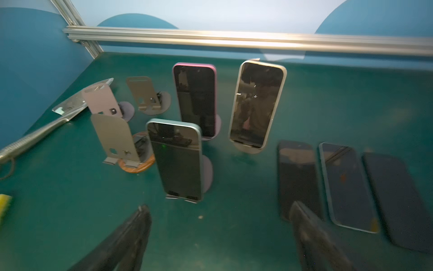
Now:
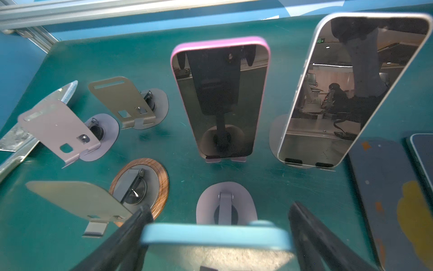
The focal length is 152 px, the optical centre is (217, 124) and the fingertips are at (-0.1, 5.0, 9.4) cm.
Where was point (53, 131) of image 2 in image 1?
[98, 102]
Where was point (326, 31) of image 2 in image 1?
[243, 68]
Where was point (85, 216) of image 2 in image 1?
[108, 149]
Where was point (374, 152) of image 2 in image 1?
[295, 149]
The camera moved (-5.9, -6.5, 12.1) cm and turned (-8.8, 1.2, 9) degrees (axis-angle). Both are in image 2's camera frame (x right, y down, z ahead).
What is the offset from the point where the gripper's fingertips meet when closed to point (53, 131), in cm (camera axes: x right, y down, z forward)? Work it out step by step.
Match in image 1: (98, 102)
Lens distortion: small, but non-square pixels can throw off triangulation
Estimated depth ≈ 21.3 cm
Right of the camera ≈ -23.1 cm
Down from the camera ≈ 1.1 cm
From the fingertips = (right, down, depth) − fingertips = (-23.1, 1.1, 21.3) − (-0.1, 5.0, 9.4) = (-23.0, -3.9, 11.9) cm
Between the fingers? no
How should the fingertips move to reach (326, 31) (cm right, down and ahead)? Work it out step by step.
Match in image 1: (243, 68)
Lens distortion: small
With the camera's turn undone = (243, 68) rotated by (8.8, -1.2, -9) degrees = (230, 36)
Disparity in x = 230 − 326 = -96 px
Pixels from centre = 230 − 217 = 13 px
Depth = (focal length × move right − pixels from centre × move ahead) / disparity = (152 × (-5.9) − 13 × 12.1) / (-96) = (-896.8 − 157.3) / (-96) = -1054.1 / (-96) = 11.0 cm
Right of the camera ≈ 7.9 cm
Down from the camera ≈ -6.3 cm
From the fingertips = (right, down, depth) − fingertips = (7.9, -6.3, 11.0) − (-0.1, 5.0, 9.4) = (8.0, -11.3, 1.6) cm
Between the fingers? no
